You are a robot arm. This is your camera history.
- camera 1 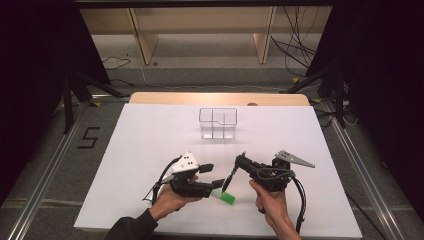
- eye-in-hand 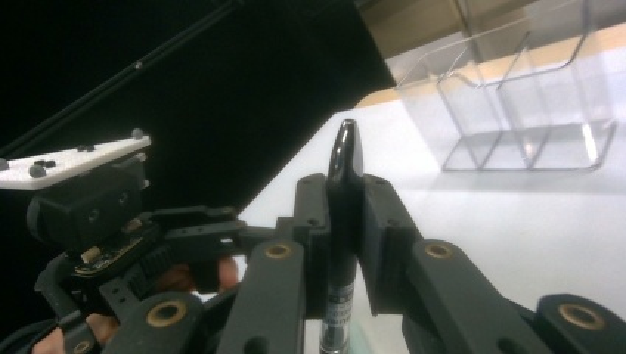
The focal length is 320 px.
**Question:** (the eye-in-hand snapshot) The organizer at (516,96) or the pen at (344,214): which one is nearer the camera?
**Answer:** The pen

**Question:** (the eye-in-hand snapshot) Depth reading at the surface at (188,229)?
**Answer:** 19.9 centimeters

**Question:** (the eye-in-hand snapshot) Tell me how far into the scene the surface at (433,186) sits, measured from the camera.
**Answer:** 31.6 centimeters

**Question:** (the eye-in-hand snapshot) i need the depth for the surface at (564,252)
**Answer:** 19.7 centimeters

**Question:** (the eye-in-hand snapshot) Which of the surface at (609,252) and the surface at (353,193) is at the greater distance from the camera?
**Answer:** The surface at (609,252)

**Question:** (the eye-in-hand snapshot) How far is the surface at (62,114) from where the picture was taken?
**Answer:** 100.1 centimeters

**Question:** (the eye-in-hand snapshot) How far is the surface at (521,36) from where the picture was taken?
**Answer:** 24.3 centimeters

